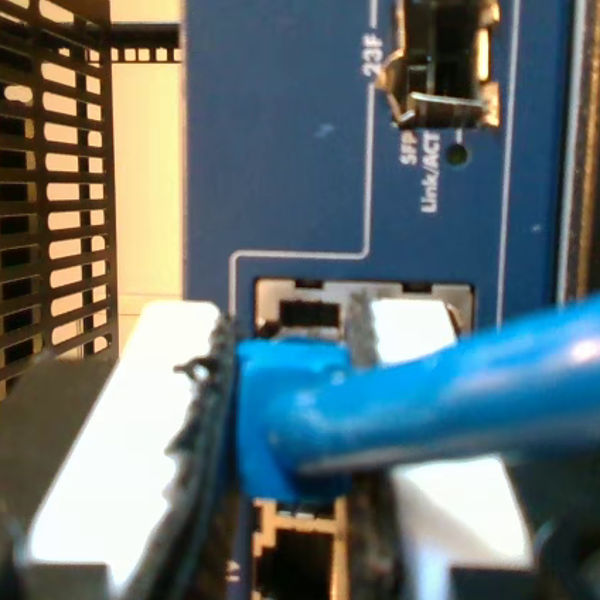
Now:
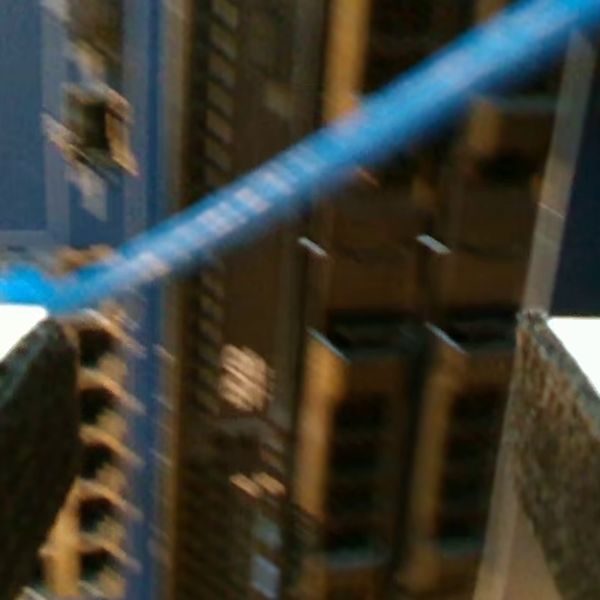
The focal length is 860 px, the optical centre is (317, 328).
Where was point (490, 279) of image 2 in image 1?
out of view
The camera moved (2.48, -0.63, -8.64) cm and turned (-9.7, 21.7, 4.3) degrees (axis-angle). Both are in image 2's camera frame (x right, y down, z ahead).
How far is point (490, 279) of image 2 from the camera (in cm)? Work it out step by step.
Same point in image 1: out of view, so can't triangulate
Estimated depth ≈ 19.7 cm
